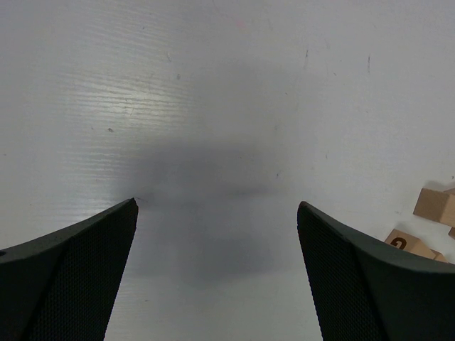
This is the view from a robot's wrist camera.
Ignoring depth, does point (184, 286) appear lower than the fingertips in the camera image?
yes
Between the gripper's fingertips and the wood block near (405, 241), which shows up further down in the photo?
the wood block near (405, 241)
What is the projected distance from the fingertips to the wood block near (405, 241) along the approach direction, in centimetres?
3.9 cm
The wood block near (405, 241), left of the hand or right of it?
right
